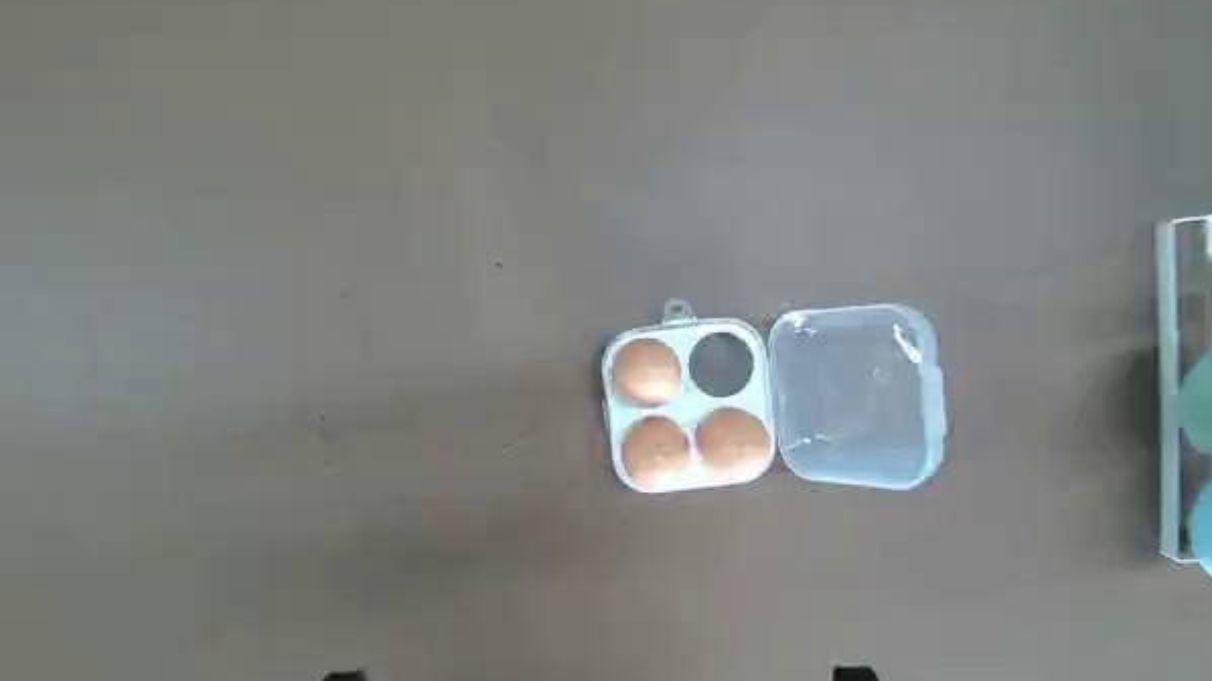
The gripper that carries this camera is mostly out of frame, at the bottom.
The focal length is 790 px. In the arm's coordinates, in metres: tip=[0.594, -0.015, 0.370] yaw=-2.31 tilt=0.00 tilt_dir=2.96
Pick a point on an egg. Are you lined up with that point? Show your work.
Egg: pixel (645, 365)
Where the gripper would land: (638, 422)
Gap right in the image ≈ 0.005 m
Gap up in the image ≈ 0.037 m
Image right, in the arm's axes = (cos(yaw), sin(yaw)) = (cos(-2.31), sin(-2.31)) = (-0.674, -0.739)
Image up, in the arm's axes = (-sin(yaw), cos(yaw)) = (0.739, -0.674)
Move = gap right * image right + gap up * image up = 0.005 * (-0.674, -0.739) + 0.037 * (0.739, -0.674) = (0.024, -0.029) m
Goal = tip + move = (0.594, -0.015) + (0.024, -0.029) = (0.618, -0.044) m
Length of the move = sqrt(0.024^2 + (-0.029)^2) = 0.038 m
Lined up (within 0.02 m)? 0.038 >= 0.02, so no
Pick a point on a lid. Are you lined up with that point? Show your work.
Lid: pixel (858, 386)
Where the gripper would land: (638, 422)
Gap right in the image ≈ 0.134 m
Gap up in the image ≈ 0.024 m
Image right, in the arm's axes = (cos(yaw), sin(yaw)) = (cos(-2.31), sin(-2.31)) = (-0.674, -0.739)
Image up, in the arm's axes = (-sin(yaw), cos(yaw)) = (0.739, -0.674)
Move = gap right * image right + gap up * image up = 0.134 * (-0.674, -0.739) + 0.024 * (0.739, -0.674) = (-0.073, -0.115) m
Goal = tip + move = (0.594, -0.015) + (-0.073, -0.115) = (0.521, -0.130) m
Length of the move = sqrt((-0.073)^2 + (-0.115)^2) = 0.136 m
Lined up (within 0.02 m)? 0.136 >= 0.02, so no
